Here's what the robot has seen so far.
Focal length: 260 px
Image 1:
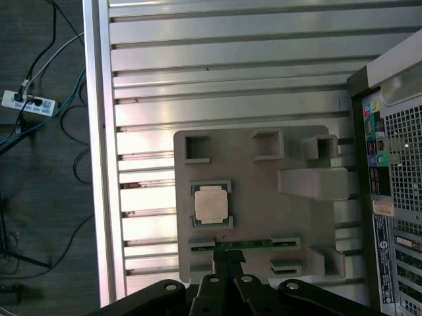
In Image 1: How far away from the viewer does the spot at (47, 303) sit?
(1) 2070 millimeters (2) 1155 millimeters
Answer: (2)
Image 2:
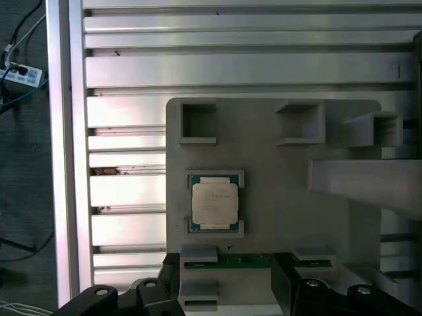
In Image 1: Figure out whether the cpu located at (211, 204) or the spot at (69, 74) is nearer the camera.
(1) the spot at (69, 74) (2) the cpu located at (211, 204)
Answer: (2)
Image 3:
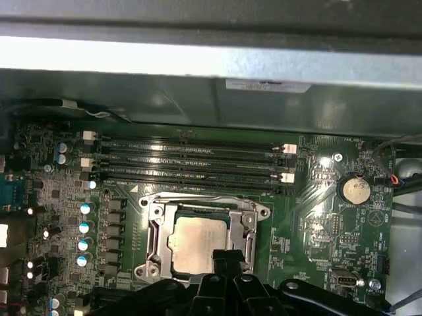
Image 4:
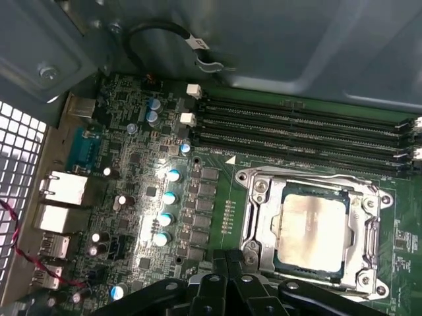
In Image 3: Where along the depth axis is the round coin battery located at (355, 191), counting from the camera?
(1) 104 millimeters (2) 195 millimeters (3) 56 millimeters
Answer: (2)
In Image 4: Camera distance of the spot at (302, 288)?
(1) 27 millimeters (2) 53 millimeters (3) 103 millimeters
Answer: (3)
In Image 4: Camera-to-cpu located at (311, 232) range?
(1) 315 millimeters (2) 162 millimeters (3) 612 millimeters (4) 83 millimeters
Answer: (2)
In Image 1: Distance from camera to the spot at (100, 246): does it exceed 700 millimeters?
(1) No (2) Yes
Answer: (1)
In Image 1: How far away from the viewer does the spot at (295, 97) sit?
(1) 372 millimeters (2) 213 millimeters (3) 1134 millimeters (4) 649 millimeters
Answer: (1)
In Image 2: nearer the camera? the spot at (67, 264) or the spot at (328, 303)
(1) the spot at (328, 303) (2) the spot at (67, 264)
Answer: (1)
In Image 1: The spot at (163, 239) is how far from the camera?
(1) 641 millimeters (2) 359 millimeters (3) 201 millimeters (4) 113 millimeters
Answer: (2)
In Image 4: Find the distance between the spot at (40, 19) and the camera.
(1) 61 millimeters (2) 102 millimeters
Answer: (2)
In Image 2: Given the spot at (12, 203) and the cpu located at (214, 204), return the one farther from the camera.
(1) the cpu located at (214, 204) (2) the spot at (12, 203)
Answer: (2)
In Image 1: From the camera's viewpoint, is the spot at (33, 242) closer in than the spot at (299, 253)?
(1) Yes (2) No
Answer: (2)
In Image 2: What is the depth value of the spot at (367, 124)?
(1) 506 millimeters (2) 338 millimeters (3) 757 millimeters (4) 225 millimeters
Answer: (4)
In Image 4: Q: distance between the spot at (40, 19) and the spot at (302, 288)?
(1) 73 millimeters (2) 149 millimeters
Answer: (2)
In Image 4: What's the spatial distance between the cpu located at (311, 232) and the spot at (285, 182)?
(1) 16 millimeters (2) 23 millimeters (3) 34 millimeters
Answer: (3)
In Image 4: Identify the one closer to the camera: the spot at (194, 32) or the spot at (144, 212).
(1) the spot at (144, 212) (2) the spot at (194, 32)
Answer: (2)
